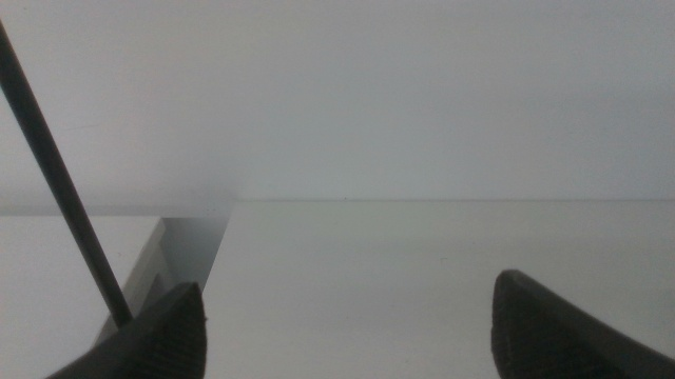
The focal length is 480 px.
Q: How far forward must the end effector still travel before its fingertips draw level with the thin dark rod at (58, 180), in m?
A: 0.209 meters
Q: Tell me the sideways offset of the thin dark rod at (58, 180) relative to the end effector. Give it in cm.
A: 19.4 centimeters left
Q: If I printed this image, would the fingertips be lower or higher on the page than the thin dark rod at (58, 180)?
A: lower
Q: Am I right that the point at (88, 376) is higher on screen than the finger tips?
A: no
